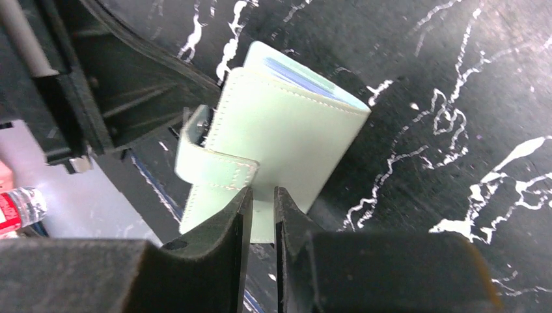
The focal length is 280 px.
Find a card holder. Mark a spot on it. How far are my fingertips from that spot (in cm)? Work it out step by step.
Where the fingertips would meet: pixel (261, 193), depth ≈ 14.9 cm
Card holder: pixel (282, 133), depth ≈ 13.8 cm
Ahead = object depth − fingertip depth = 13.8 − 14.9 = -1.1 cm
Right of the fingertips ≈ 1.1 cm
Down from the fingertips ≈ -3.0 cm
Straight-line distance = √(ahead² + right² + down²) = √((-1.1)² + 1.1² + (-3.0)²) = 3.4 cm
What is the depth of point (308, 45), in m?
0.16
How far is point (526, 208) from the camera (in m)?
0.13
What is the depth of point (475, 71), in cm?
12.4
